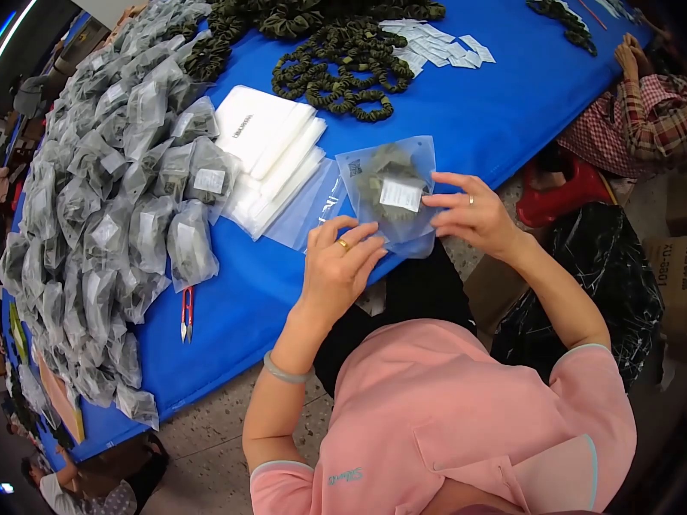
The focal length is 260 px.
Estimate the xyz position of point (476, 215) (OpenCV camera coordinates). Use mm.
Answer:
(148, -47, 266)

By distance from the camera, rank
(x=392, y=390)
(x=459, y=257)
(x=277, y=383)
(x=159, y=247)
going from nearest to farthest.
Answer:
(x=392, y=390), (x=277, y=383), (x=159, y=247), (x=459, y=257)

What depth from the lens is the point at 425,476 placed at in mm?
152

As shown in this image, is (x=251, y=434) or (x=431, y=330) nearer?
(x=251, y=434)

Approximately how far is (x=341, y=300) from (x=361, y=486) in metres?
0.200

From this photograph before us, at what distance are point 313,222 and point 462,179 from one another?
204 millimetres

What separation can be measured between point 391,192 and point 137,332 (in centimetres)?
50.0

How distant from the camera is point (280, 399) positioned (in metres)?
0.293

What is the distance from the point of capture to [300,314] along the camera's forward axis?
12.43 inches

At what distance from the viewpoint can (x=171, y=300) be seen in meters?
0.368

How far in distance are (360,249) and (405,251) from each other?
7.4 centimetres

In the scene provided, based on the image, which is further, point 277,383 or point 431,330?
point 431,330

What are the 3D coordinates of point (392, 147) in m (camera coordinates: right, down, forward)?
(0.063, -0.140, 0.312)

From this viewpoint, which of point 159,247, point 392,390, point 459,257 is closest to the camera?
point 392,390

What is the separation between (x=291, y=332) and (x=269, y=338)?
0.227ft

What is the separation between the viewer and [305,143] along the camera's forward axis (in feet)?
1.169

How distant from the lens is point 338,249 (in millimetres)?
290

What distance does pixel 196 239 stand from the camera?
0.330 m

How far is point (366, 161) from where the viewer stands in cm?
31.8

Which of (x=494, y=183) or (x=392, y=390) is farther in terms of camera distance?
(x=494, y=183)

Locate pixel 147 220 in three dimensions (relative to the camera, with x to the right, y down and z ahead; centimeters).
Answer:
(-29.7, -5.7, 31.6)

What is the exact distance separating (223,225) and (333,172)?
7.21 inches

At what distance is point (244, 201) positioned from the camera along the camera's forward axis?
0.367 m
